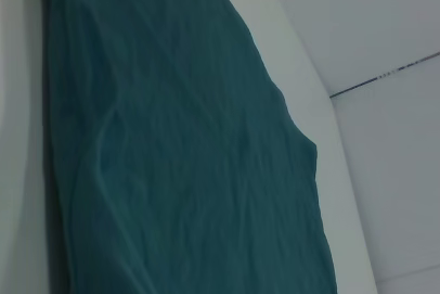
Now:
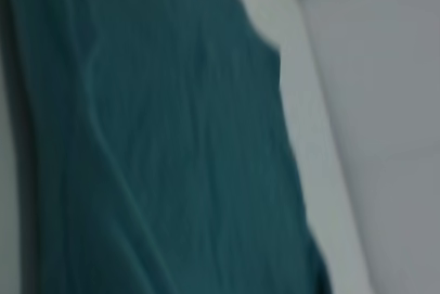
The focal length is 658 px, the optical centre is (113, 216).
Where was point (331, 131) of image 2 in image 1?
[363, 237]
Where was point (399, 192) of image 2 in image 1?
out of view
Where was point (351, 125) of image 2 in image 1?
[384, 232]
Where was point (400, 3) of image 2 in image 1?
[435, 118]
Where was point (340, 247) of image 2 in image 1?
out of view
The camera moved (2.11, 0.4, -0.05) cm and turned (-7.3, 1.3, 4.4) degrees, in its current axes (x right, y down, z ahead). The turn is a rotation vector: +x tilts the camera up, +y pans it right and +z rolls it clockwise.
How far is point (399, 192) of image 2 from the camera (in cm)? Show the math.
Same point in image 1: out of view, so can't triangulate
Depth ≈ 92.3 cm
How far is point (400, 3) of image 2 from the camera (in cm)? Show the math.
Same point in image 1: (435, 118)
Lens distortion: too large to triangulate
Depth ≈ 100.7 cm
